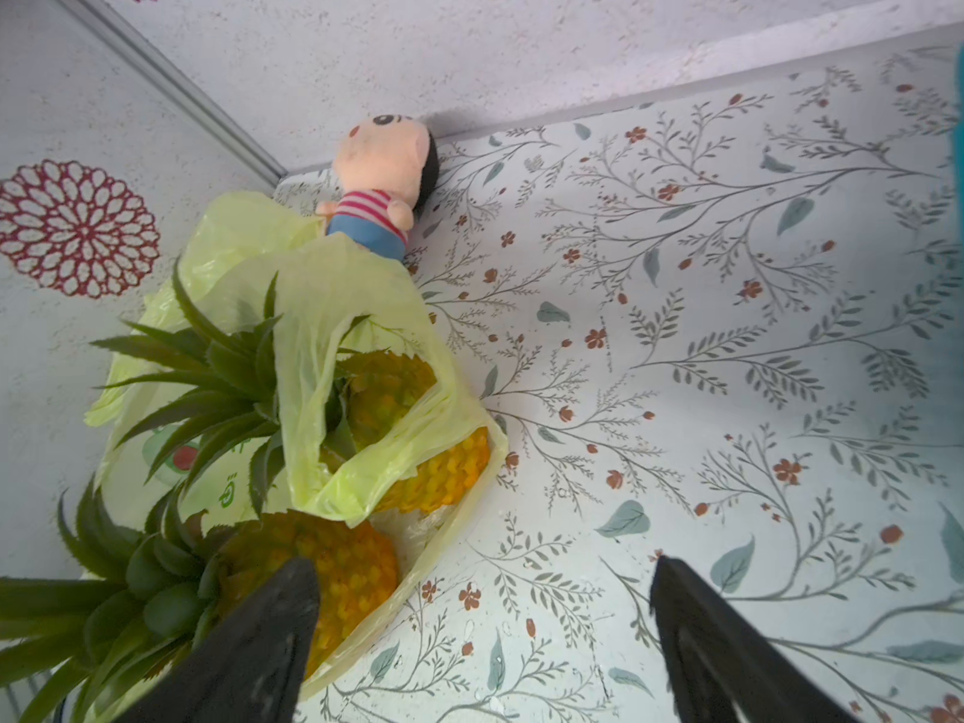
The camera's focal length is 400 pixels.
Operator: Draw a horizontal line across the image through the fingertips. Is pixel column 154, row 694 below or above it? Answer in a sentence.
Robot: Pixel column 154, row 694 appears below the fingertips in the image.
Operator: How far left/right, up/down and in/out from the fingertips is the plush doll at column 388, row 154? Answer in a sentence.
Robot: Relative to the gripper's fingertips, the plush doll at column 388, row 154 is positioned 10.4 centimeters to the left, 7.4 centimeters up and 39.3 centimeters forward.
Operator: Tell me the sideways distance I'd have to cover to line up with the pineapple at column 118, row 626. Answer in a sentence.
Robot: The lateral move that lines the hand up with the pineapple at column 118, row 626 is 16.8 centimeters to the left.
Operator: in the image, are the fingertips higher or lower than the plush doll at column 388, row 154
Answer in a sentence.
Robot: In the image, the fingertips appear lower than the plush doll at column 388, row 154.
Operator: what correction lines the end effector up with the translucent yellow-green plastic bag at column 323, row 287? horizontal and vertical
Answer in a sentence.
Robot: The sideways and vertical offset from the gripper's axis to the translucent yellow-green plastic bag at column 323, row 287 is 7.8 centimeters to the left and 2.8 centimeters up.
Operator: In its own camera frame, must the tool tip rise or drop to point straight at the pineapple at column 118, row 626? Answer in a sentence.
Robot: To point right at the pineapple at column 118, row 626, the image-frame shift for the gripper is down.
